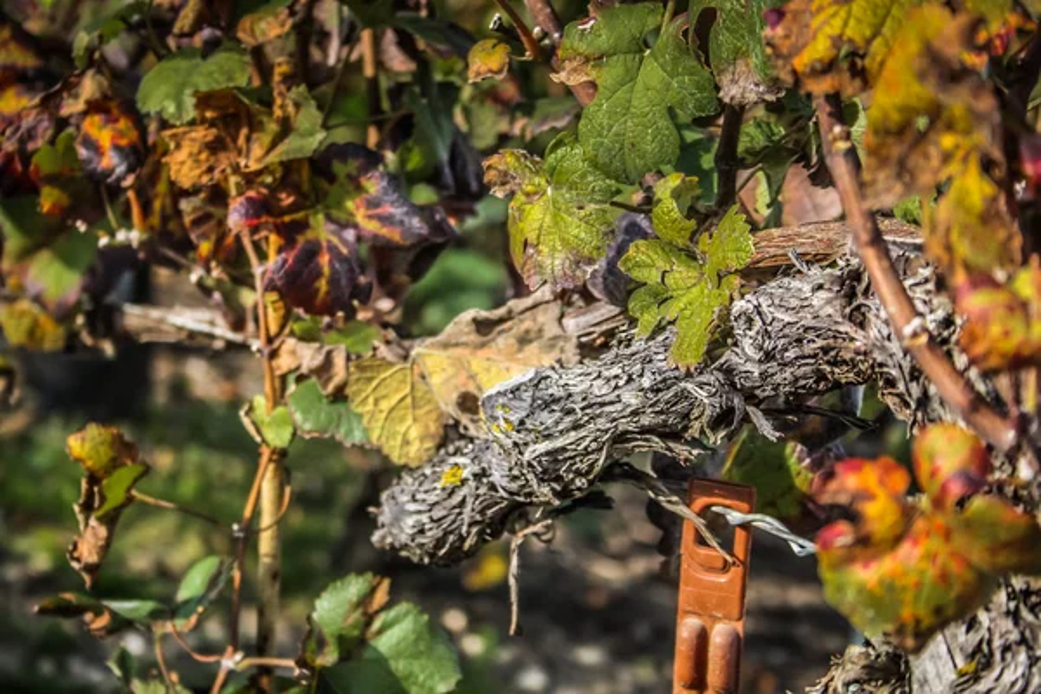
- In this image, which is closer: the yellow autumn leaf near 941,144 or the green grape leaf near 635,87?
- The yellow autumn leaf.
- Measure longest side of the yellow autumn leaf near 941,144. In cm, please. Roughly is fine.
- Roughly 11 cm.
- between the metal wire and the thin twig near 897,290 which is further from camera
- The metal wire.
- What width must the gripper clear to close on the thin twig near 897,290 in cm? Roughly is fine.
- Roughly 1 cm.
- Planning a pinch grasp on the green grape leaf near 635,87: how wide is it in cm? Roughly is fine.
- Roughly 8 cm.
